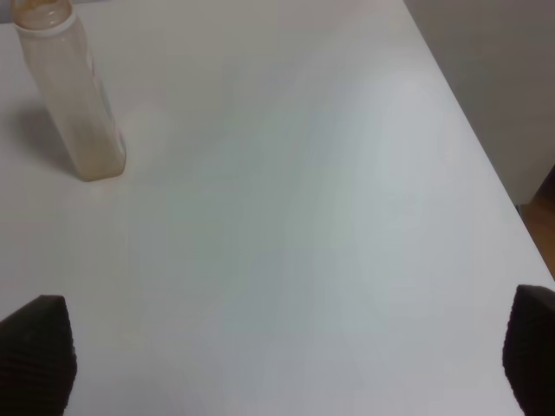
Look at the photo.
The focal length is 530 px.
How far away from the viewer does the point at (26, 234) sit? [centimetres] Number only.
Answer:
42.6
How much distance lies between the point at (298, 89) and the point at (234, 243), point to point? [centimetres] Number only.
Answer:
20.3
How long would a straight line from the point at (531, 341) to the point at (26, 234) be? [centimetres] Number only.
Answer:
40.4
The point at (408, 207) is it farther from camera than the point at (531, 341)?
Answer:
yes
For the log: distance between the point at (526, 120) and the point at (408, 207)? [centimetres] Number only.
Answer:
79.6
